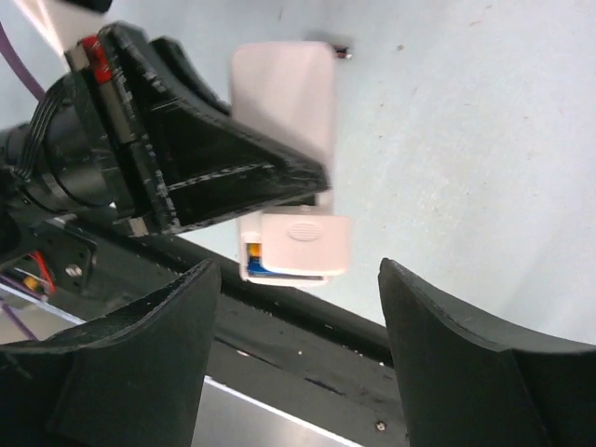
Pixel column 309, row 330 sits 15.9 inches from the camera.
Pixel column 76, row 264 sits 16.3 inches from the camera.
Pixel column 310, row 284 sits 8.3 inches from the camera.
